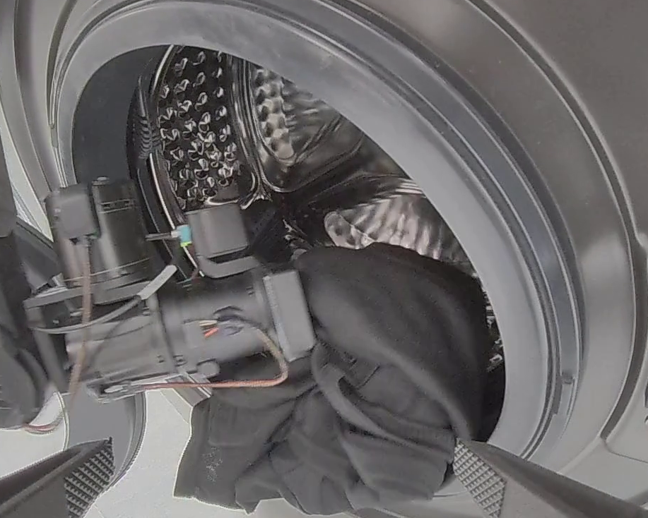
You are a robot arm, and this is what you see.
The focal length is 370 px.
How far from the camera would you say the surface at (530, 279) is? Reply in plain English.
Approximately 3.5 inches.

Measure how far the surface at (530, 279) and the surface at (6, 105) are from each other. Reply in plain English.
Best guess: 12.9 inches.

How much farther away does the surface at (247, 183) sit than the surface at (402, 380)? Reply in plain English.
Approximately 14.4 inches.

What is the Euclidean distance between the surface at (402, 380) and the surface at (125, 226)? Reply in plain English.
Straight line: 6.3 inches.

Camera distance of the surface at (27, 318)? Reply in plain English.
I'd say 6.3 inches.

